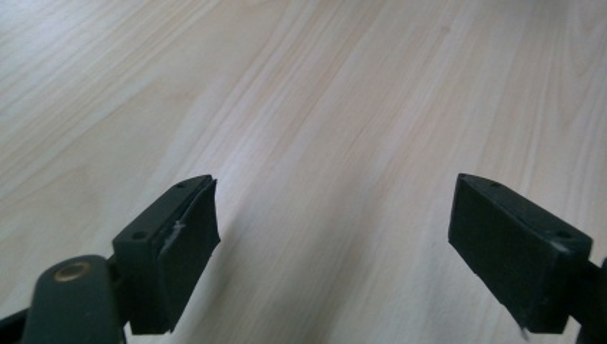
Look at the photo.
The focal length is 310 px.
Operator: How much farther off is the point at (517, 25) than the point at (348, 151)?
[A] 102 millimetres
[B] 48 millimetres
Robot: [B] 48 millimetres
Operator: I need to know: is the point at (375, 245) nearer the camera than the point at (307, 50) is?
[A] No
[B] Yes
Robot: [B] Yes
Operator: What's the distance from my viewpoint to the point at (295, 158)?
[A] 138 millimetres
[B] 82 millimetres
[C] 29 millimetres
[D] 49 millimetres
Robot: [A] 138 millimetres
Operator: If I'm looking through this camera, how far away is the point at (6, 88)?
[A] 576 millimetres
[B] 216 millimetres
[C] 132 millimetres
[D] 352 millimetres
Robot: [C] 132 millimetres
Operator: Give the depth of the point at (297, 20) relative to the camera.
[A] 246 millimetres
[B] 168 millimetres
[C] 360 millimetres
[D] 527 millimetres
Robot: [B] 168 millimetres
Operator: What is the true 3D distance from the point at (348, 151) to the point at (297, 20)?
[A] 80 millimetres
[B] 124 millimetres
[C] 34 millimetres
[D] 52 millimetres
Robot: [A] 80 millimetres
